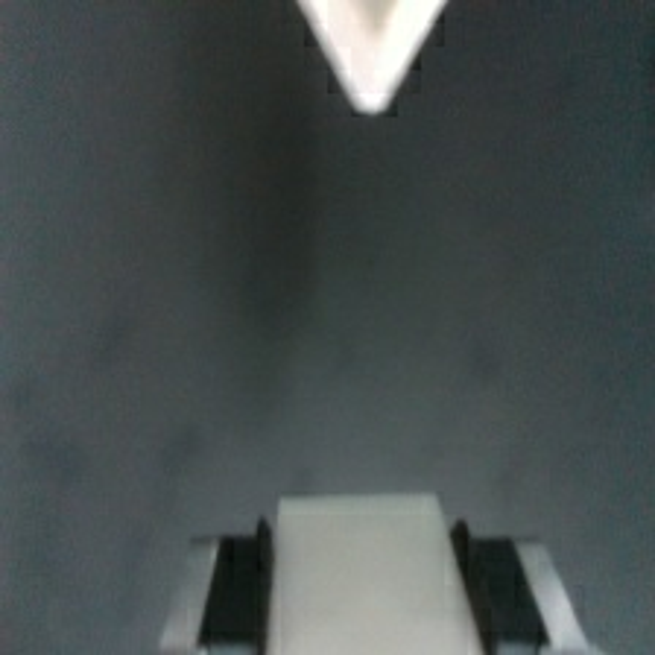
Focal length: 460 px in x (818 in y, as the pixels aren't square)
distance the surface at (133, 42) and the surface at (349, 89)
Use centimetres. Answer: 6.5
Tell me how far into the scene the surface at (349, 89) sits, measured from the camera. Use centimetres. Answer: 14.5
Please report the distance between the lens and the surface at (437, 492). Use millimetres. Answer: 170
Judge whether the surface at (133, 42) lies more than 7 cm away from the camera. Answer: yes
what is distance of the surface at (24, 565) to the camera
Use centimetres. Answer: 16.0
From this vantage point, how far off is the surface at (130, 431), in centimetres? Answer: 15.6
